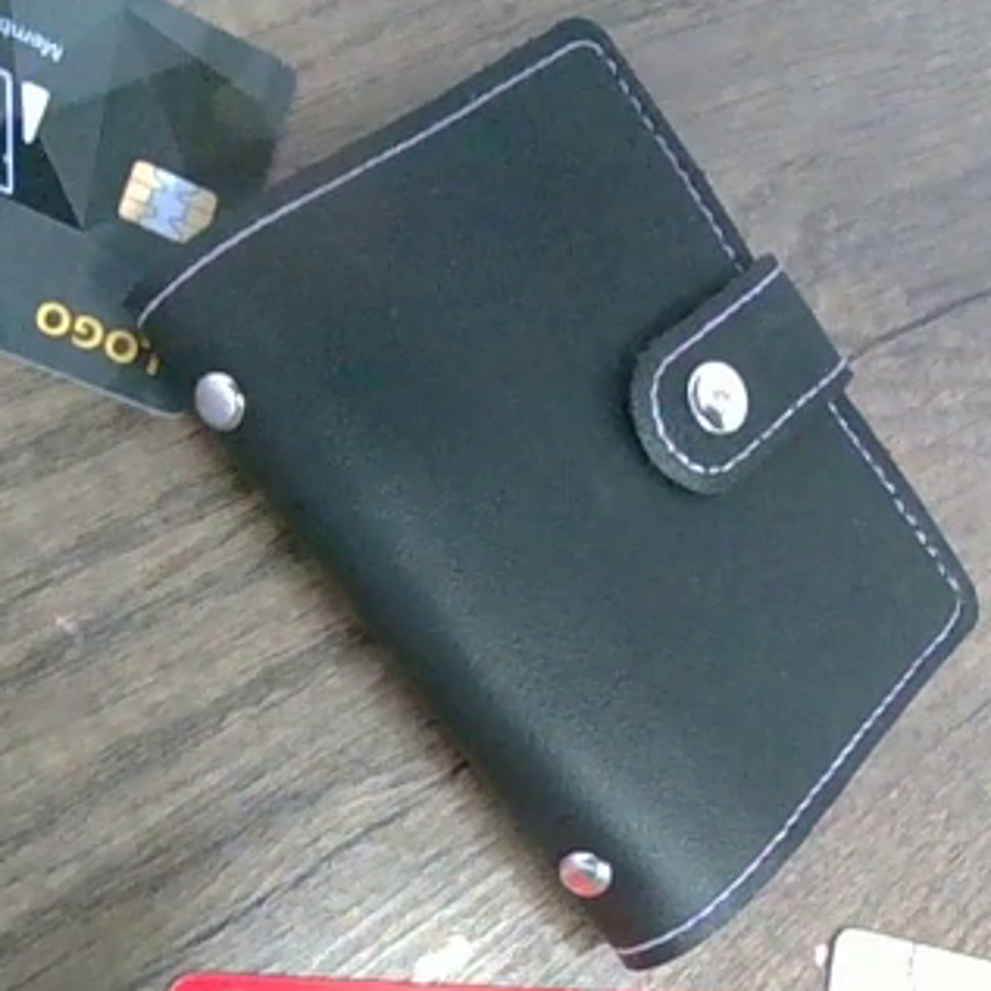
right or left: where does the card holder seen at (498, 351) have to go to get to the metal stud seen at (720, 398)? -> Right
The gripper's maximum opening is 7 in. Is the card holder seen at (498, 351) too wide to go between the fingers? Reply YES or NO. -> NO
